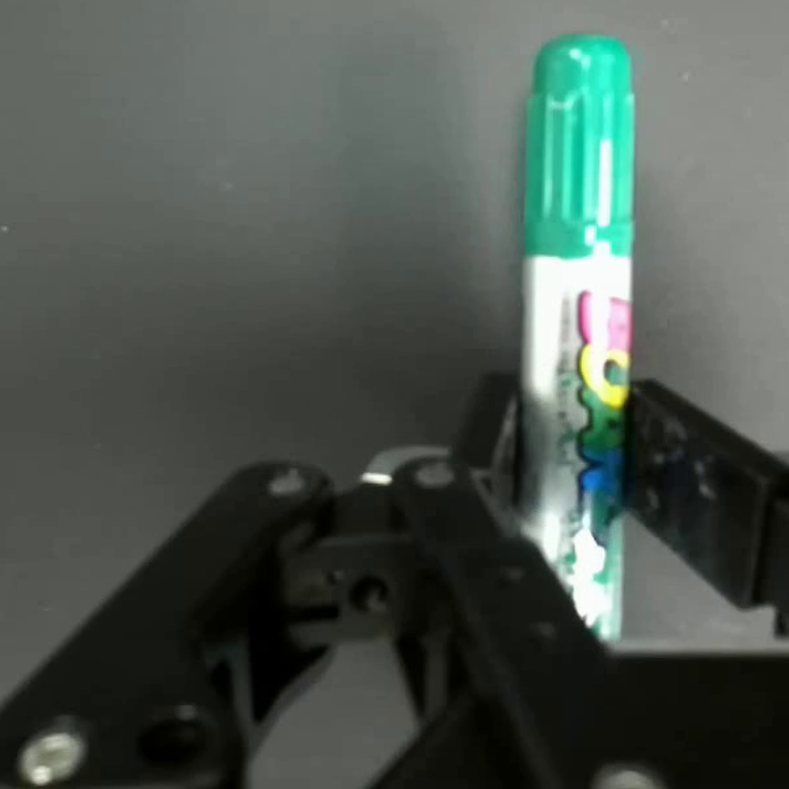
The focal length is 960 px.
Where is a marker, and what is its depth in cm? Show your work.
Position in the image: (578, 203)
Edges: (525, 336), (630, 338)
Size in pixels = sqrt((630 - 525)^2 + (338 - 336)^2) = 105 px
Physical size: about 1.6 cm
Depth = focal length * physical size / size in pixels = 960 * 1.6 / 105 = 14.6 cm
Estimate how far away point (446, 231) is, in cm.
18.4
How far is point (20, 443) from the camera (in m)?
0.199
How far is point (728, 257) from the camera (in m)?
0.178
